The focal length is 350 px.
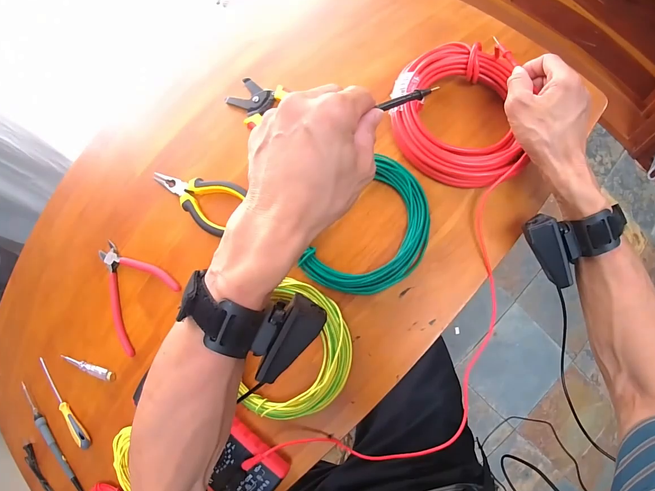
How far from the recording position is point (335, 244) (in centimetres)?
35.0

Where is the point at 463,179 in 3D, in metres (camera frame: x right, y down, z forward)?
(0.133, -0.067, 0.319)

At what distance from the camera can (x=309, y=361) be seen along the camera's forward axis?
0.321 meters

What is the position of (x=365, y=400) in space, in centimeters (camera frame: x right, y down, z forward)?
(3.3, 14.8, 30.5)

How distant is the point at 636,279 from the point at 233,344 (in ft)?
1.070

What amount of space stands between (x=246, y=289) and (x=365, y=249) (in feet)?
0.536

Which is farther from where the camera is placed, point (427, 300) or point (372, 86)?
point (372, 86)

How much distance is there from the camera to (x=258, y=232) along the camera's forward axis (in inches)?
8.28

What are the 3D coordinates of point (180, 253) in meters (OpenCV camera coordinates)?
(-0.176, 0.008, 0.384)

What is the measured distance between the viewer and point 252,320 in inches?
8.38

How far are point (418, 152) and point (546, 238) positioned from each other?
0.152 meters

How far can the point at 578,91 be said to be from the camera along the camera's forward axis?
21.6 cm

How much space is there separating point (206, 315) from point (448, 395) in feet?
1.499

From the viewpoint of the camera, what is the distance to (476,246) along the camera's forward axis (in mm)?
321

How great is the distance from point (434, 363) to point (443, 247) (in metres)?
0.294

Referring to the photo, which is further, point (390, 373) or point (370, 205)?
point (370, 205)

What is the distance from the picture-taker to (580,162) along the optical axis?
0.744 feet

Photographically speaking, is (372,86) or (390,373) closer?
(390,373)

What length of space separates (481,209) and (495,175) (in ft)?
0.123

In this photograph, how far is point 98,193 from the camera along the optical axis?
0.434m

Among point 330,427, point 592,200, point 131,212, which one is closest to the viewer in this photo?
point 592,200

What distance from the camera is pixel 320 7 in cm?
44.5

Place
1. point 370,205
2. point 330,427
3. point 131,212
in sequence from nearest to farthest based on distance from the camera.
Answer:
point 330,427 → point 370,205 → point 131,212
